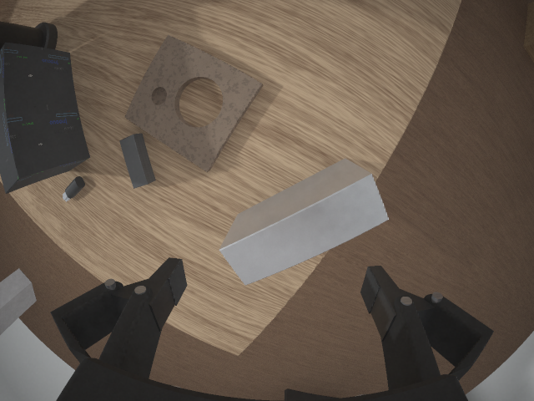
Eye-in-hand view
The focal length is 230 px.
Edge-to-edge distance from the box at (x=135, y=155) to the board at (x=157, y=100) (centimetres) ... 0.7 cm
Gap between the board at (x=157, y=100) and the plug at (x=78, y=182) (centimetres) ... 11.4 cm
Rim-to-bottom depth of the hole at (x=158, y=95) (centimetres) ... 0.6 cm
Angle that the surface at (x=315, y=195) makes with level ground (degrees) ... 90 deg
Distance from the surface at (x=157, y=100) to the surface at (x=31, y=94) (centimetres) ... 15.3 cm
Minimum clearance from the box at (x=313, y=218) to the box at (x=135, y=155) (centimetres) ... 9.5 cm
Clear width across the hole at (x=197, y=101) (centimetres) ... 4.8 cm
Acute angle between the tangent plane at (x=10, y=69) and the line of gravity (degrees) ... 0 deg
